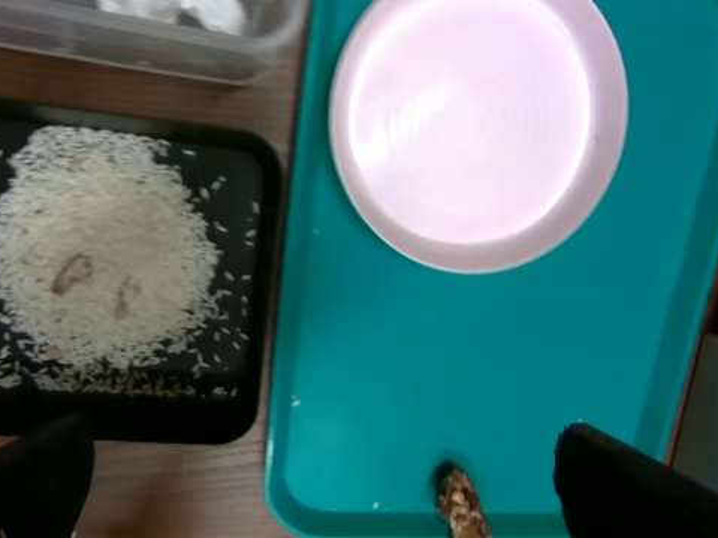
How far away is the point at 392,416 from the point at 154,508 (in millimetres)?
181

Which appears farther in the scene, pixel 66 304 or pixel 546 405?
pixel 546 405

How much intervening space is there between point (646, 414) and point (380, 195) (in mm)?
275

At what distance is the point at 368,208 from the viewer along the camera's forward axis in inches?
11.89

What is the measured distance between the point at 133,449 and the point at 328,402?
13.6cm

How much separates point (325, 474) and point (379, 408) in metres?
0.063

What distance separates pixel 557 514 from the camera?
1.301 feet

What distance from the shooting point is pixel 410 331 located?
337 millimetres

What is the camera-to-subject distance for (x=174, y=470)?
1.076ft

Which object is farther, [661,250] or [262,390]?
[661,250]

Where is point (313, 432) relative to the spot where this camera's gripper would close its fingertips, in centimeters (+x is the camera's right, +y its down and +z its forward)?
(-2.5, 8.1, 24.5)

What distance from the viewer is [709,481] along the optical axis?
0.381m

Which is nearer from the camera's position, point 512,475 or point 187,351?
point 187,351

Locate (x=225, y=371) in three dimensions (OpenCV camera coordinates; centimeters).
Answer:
(-9.0, 6.8, 31.8)

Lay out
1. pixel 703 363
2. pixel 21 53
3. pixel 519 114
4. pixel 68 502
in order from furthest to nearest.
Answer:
pixel 703 363, pixel 519 114, pixel 21 53, pixel 68 502

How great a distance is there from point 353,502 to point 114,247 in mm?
247

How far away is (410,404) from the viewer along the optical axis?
0.350 metres

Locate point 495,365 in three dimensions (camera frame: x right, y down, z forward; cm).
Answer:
(9.7, 6.9, 35.6)

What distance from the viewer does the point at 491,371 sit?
35.6 cm

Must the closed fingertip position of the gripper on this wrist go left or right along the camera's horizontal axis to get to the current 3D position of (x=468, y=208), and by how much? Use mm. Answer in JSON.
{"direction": "right", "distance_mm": 79}

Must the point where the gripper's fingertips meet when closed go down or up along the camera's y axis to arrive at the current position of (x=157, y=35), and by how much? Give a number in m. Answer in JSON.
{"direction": "up", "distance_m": 0.126}

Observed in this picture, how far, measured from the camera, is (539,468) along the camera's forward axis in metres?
0.383

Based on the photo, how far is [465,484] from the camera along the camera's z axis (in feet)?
1.161

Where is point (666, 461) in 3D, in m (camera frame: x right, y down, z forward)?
(0.249, 0.156, 0.408)

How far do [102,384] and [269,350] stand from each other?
0.363 ft

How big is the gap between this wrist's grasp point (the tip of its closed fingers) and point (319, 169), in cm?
22.9

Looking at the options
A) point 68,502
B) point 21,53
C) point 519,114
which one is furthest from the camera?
point 519,114
